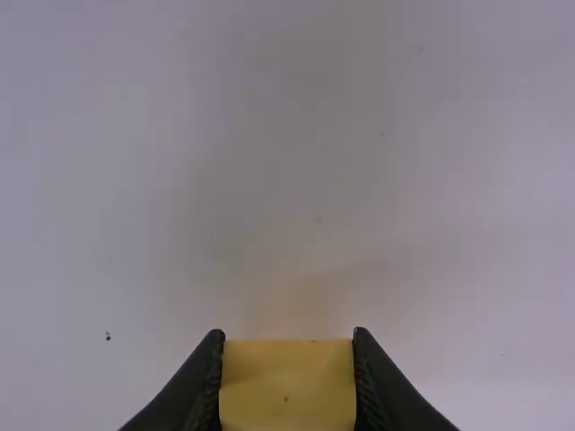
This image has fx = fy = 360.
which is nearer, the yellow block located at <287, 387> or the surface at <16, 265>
That would be the yellow block located at <287, 387>.
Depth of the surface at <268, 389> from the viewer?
8.0 cm or so.
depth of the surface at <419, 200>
10.6 cm or so.
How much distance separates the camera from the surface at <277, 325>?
12.0 cm.
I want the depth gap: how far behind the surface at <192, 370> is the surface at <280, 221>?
3.6 cm more distance.
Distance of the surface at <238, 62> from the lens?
It's about 8.9 cm away.
